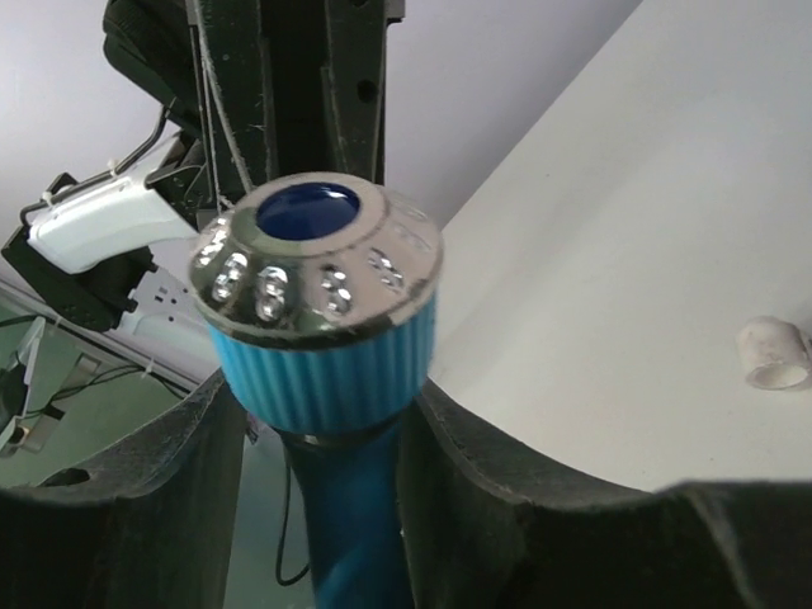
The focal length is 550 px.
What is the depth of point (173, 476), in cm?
7.3
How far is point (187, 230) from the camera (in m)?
0.373
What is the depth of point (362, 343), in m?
0.083
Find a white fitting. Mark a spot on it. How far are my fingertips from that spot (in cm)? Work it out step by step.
Where the fingertips would meet: at (319, 366), depth ≈ 14.9 cm
White fitting: at (782, 358), depth ≈ 32.3 cm
Forward = object depth − fingertip depth = 32.3 − 14.9 = 17.4 cm
Right of the fingertips ≈ 27.4 cm
Down from the fingertips ≈ 1.5 cm
Straight-line distance = √(forward² + right² + down²) = √(17.4² + 27.4² + 1.5²) = 32.5 cm
